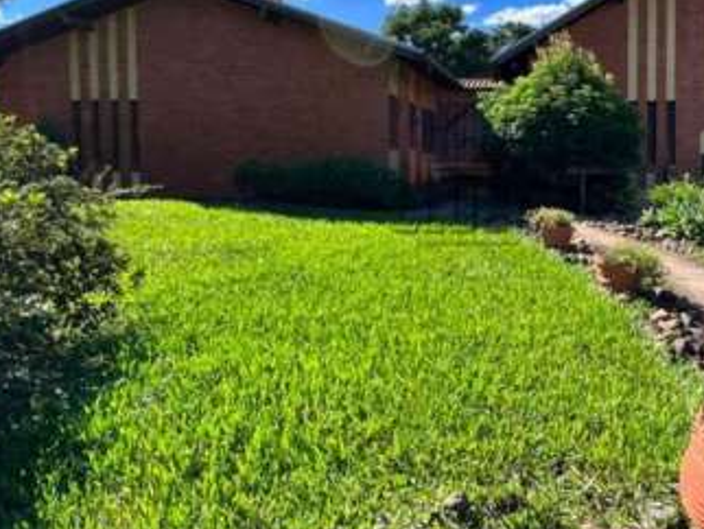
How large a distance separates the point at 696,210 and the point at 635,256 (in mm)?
4467

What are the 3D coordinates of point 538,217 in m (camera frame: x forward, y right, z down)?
(8.57, 2.77, -0.70)

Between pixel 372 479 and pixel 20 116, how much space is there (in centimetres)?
1692

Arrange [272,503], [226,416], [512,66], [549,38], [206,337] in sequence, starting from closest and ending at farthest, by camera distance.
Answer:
[272,503] < [226,416] < [206,337] < [549,38] < [512,66]

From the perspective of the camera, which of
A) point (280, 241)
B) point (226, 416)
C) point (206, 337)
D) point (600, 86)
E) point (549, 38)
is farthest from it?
point (549, 38)

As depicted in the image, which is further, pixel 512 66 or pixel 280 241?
pixel 512 66

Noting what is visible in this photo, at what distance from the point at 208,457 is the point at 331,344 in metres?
1.53

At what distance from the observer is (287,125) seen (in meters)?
14.6

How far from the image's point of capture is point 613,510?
103 inches

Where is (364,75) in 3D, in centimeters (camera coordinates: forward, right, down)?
(1372, 30, -443)

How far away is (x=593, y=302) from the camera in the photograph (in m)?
5.52

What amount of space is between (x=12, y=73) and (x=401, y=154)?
33.5 ft

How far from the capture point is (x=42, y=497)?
3.10m

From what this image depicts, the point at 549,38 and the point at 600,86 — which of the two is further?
the point at 549,38

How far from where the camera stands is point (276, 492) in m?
2.89

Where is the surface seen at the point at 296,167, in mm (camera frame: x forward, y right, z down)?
(13504, -1143, -2204)

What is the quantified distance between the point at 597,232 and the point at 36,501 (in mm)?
8890

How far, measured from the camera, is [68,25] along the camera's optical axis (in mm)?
15744

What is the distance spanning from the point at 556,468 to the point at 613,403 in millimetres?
781

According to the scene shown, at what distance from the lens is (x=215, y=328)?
16.5ft

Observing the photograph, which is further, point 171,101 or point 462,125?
point 462,125

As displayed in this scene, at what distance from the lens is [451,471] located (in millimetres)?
2925

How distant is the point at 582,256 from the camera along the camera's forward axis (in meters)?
7.79
